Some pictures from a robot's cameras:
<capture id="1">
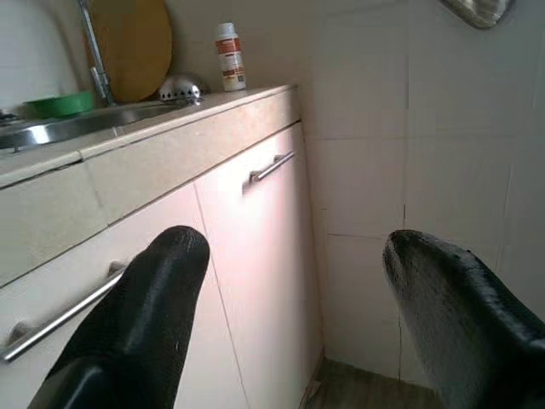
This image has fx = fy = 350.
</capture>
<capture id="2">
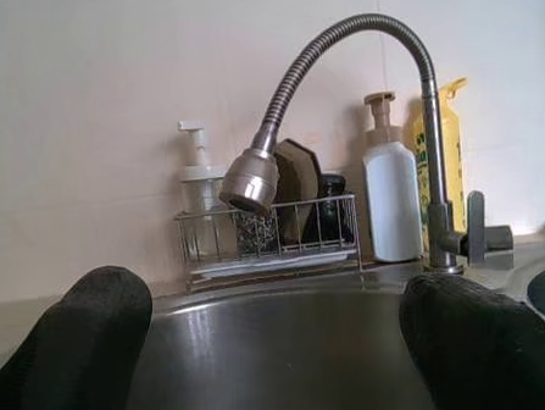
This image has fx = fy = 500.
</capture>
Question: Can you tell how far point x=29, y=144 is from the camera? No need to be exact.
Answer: Roughly 0.59 m

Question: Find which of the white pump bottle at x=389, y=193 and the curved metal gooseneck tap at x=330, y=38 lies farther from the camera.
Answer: The white pump bottle

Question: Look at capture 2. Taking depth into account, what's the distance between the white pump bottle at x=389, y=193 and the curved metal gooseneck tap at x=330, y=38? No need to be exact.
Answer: Roughly 0.20 m

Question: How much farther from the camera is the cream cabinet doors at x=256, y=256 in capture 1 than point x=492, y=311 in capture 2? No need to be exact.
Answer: 0.54 m

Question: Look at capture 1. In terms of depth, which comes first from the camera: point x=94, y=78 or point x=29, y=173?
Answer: Point x=29, y=173

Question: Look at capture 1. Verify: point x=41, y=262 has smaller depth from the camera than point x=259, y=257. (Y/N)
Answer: Y

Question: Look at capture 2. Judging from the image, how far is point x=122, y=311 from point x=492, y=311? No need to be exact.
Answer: Roughly 0.06 m

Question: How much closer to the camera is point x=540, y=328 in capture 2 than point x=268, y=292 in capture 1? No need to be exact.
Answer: 0.59 m

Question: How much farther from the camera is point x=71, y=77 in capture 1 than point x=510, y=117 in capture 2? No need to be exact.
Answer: 0.26 m

